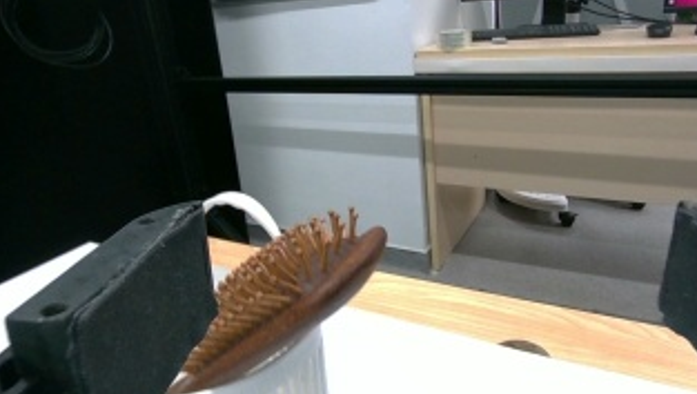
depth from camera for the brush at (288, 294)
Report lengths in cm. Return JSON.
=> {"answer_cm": 20.9}
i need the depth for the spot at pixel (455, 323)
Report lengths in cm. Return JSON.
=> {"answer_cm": 44.2}
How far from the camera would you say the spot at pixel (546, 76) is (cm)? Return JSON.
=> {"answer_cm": 97.0}
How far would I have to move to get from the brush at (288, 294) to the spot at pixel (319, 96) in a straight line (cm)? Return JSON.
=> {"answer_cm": 143.1}
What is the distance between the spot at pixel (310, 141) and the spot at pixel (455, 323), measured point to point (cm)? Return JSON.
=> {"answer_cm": 128.6}
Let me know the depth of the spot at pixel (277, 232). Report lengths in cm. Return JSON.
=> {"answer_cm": 29.5}
